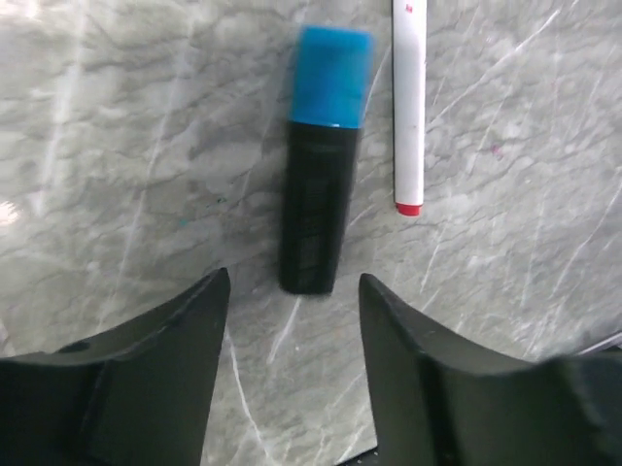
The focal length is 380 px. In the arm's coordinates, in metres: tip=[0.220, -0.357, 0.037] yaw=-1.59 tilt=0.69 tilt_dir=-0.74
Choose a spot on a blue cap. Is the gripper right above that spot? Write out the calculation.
Blue cap: at (335, 57)
Where the gripper would land: (277, 263)
Gap right in the image: about 0.018 m
Gap up in the image: about 0.080 m
Image right, in the arm's axes = (cos(yaw), sin(yaw)) = (cos(-1.59), sin(-1.59)) = (-0.019, -1.000)
Image up, in the arm's axes = (-sin(yaw), cos(yaw)) = (1.000, -0.019)
Move = gap right * image right + gap up * image up = 0.018 * (-0.019, -1.000) + 0.080 * (1.000, -0.019) = (0.080, -0.020) m
Goal = tip + move = (0.220, -0.357) + (0.080, -0.020) = (0.300, -0.377) m
Distance to move = sqrt(0.080^2 + (-0.020)^2) = 0.082 m
Lined up (within 0.02 m)? 0.082 >= 0.02, so no
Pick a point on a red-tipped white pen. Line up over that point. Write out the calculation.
Red-tipped white pen: at (409, 14)
Where the gripper would land: (277, 263)
Gap right in the image: about 0.053 m
Gap up in the image: about 0.097 m
Image right, in the arm's axes = (cos(yaw), sin(yaw)) = (cos(-1.59), sin(-1.59)) = (-0.019, -1.000)
Image up, in the arm's axes = (-sin(yaw), cos(yaw)) = (1.000, -0.019)
Move = gap right * image right + gap up * image up = 0.053 * (-0.019, -1.000) + 0.097 * (1.000, -0.019) = (0.096, -0.055) m
Goal = tip + move = (0.220, -0.357) + (0.096, -0.055) = (0.316, -0.412) m
Distance to move = sqrt(0.096^2 + (-0.055)^2) = 0.111 m
Lined up before moving (within 0.02 m)? 0.111 >= 0.02, so no
